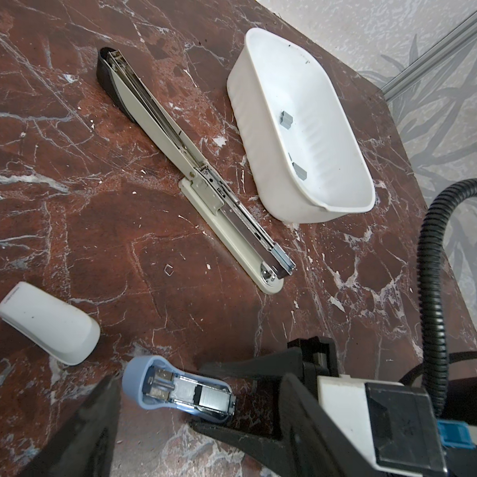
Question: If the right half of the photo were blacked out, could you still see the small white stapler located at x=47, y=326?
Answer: yes

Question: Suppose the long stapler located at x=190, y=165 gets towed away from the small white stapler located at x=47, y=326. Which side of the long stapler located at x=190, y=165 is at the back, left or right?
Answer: left

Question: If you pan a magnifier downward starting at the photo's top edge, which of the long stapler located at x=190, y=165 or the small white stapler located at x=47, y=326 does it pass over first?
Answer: the long stapler

